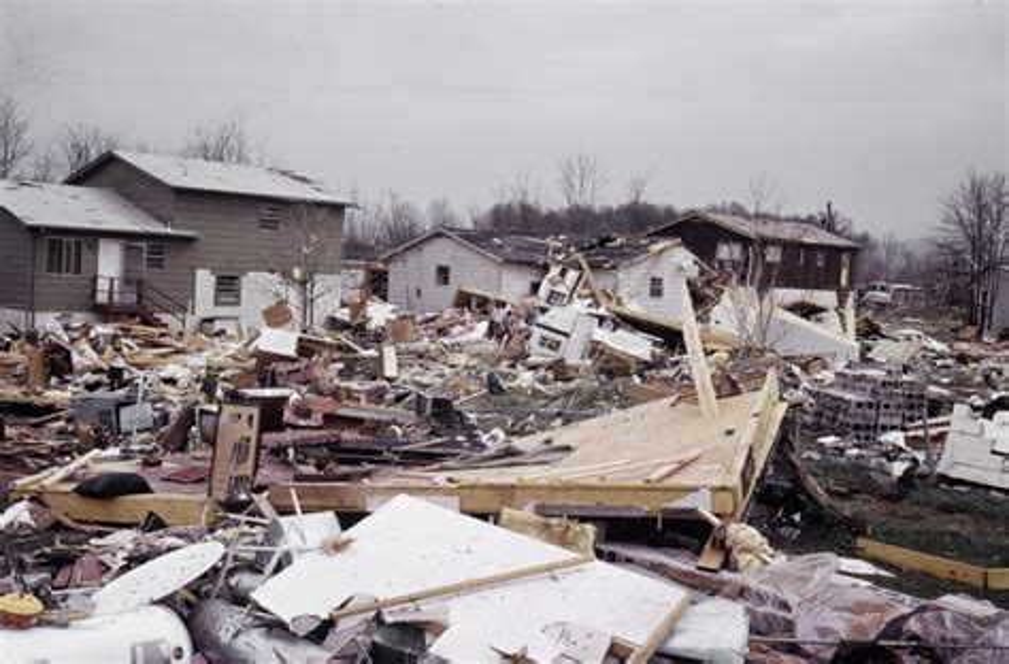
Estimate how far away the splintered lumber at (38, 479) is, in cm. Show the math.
Opposite edges: (10, 486), (60, 468)
Actual size ≈ 42.8 cm
Apparent size = sqrt((60 - 10)^2 + (486 - 468)^2) = 53 px
Focal length ≈ 1010 px
Depth = focal length * actual size / apparent size = 1010 * 42.8 / 53 = 815.6 cm
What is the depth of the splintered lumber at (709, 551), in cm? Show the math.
Opposite edges: (719, 539), (701, 569)
Actual size ≈ 22.7 cm
Apparent size = sqrt((719 - 701)^2 + (569 - 539)^2) = 35 px
Depth = focal length * actual size / apparent size = 1010 * 22.7 / 35 = 655.1 cm
